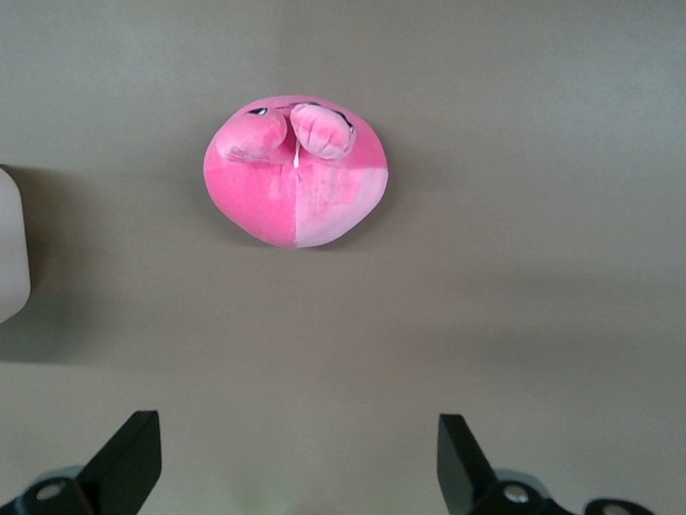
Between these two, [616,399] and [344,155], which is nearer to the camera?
[344,155]

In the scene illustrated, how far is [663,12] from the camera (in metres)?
0.51

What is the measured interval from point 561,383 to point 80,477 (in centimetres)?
61.8

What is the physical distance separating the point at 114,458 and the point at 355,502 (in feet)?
2.03

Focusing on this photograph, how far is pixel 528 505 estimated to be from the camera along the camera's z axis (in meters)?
0.10

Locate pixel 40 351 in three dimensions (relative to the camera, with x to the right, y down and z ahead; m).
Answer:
(-0.403, 0.126, 0.620)

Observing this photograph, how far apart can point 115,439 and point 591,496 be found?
714 millimetres

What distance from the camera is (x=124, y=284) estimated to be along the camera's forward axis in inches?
23.46

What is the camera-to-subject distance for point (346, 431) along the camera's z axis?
0.64 meters

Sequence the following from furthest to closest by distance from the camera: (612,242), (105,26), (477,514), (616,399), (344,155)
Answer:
(616,399) → (612,242) → (105,26) → (344,155) → (477,514)

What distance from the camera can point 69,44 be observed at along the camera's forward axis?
1.739ft

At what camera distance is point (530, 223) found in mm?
567

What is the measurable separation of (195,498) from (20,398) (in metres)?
0.28

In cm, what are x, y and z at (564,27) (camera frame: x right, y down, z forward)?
(24.3, -25.2, 51.6)

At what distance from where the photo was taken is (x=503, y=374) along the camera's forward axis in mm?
612

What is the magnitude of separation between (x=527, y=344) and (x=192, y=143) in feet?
1.58

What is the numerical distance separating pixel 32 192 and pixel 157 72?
217mm

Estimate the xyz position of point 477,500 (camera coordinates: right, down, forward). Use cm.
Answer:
(3.2, 5.8, 11.3)

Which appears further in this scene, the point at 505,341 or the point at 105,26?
the point at 505,341

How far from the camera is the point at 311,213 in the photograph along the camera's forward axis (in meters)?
0.43

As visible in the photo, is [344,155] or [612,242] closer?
[344,155]

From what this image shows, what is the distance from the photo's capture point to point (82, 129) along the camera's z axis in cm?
55.2

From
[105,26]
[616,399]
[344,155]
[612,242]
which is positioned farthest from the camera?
[616,399]
